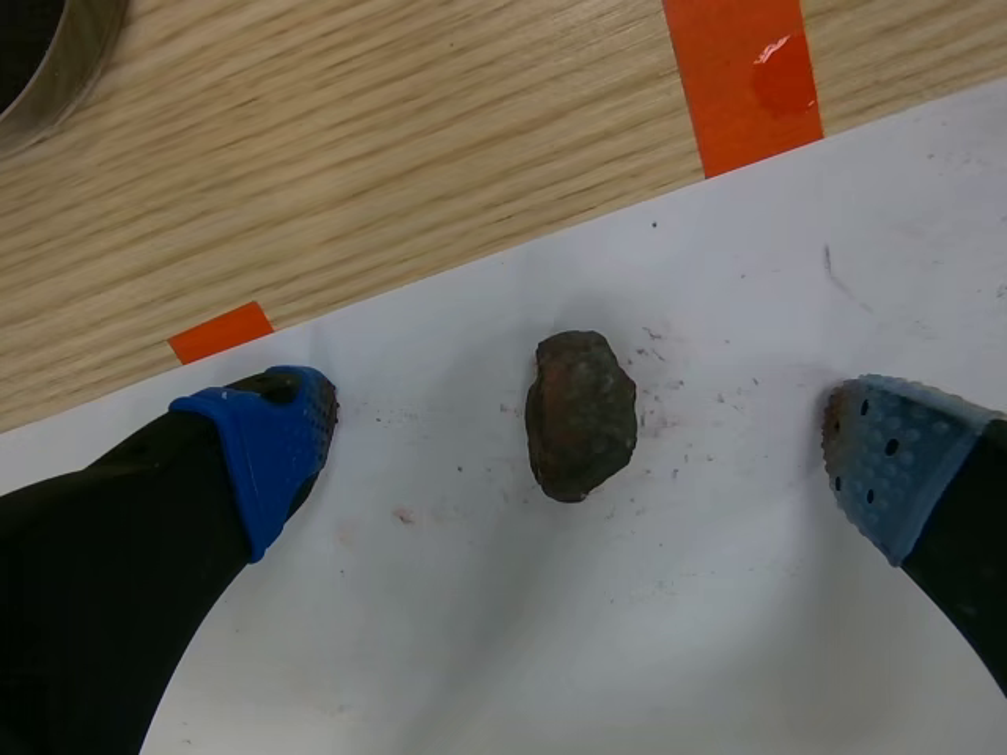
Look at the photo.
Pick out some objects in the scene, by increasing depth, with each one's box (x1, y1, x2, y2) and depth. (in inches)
1. orange tape strip: [664, 0, 823, 178]; 4.0 in
2. dark brown rock: [526, 332, 637, 503]; 4.0 in
3. orange tape strip: [168, 302, 274, 363]; 4.6 in
4. white paper sheet: [0, 82, 1007, 755]; 5.3 in

